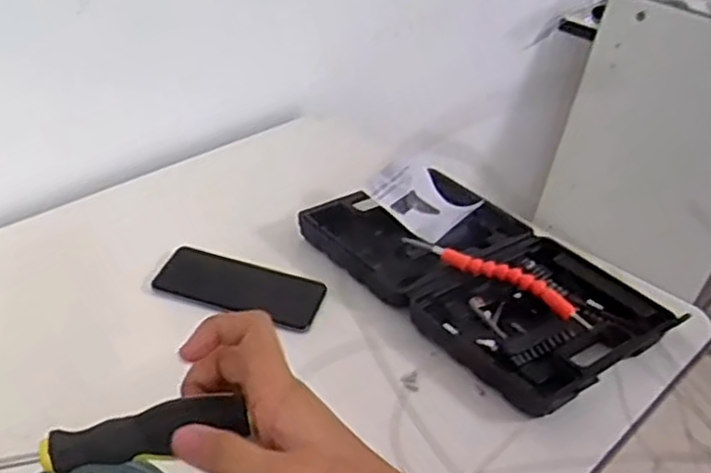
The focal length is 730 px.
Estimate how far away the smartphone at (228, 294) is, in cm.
72.6
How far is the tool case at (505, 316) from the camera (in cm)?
75.4
